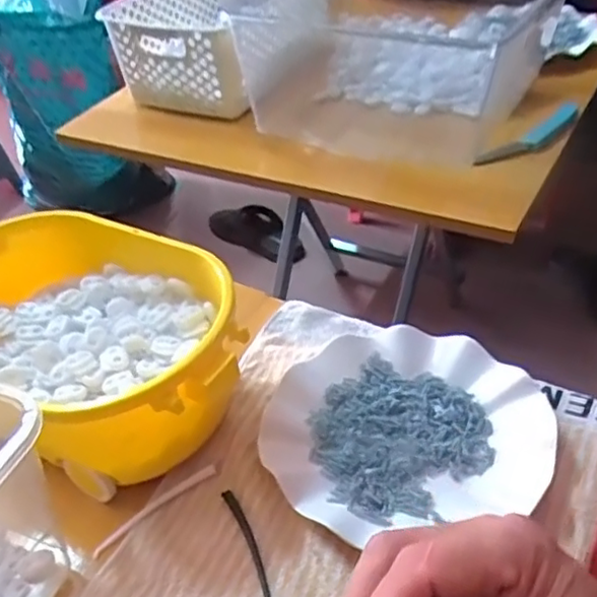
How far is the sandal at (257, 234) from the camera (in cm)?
144.1
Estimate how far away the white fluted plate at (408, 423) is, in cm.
44.4
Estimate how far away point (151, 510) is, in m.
0.424
